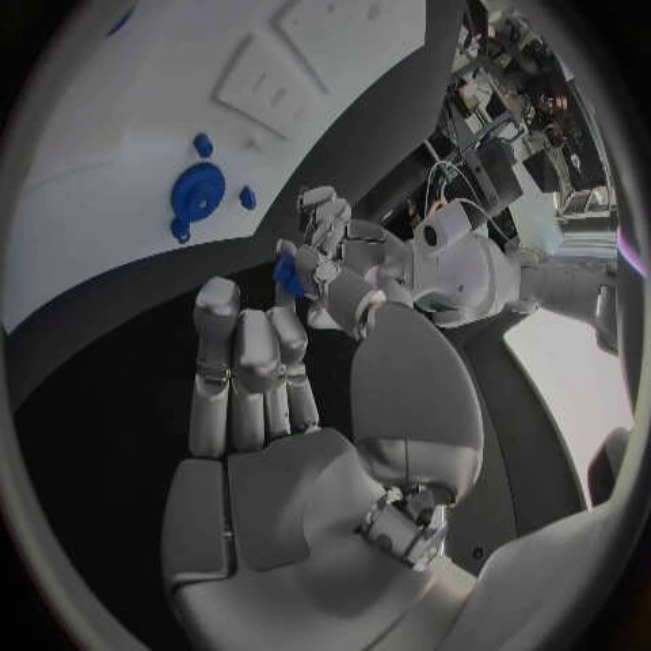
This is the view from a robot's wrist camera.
Query: What distance is the spot at pixel 350,158 from the camera at?
A) 323mm
B) 664mm
Result: A
Query: From the camera, how far is the spot at pixel 185,201?
A) 137mm
B) 81mm
C) 47mm
Result: A
Query: In this image, which is closer: the spot at pixel 483,357 or the spot at pixel 168,201?
A) the spot at pixel 483,357
B) the spot at pixel 168,201
Result: B
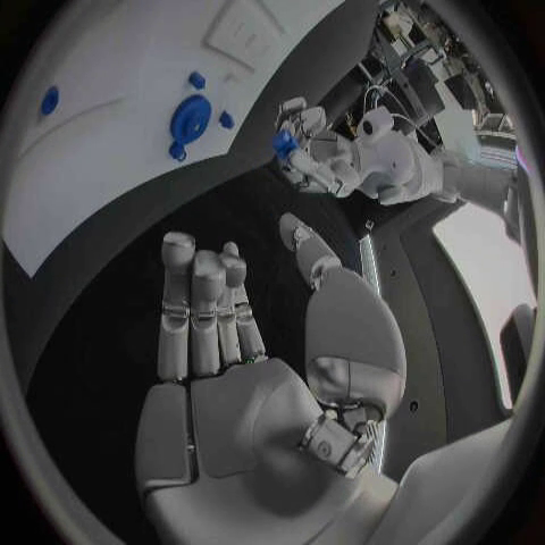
Query: What distance is the spot at pixel 169,196 from the camera at?
A) 823mm
B) 384mm
C) 262mm
D) 562mm
Result: C
Query: From the camera, how far is the spot at pixel 257,142?
A) 1934mm
B) 898mm
C) 417mm
Result: C
Query: In this image, which is closer: the spot at pixel 144,152 or the spot at pixel 223,132?
A) the spot at pixel 223,132
B) the spot at pixel 144,152
Result: B
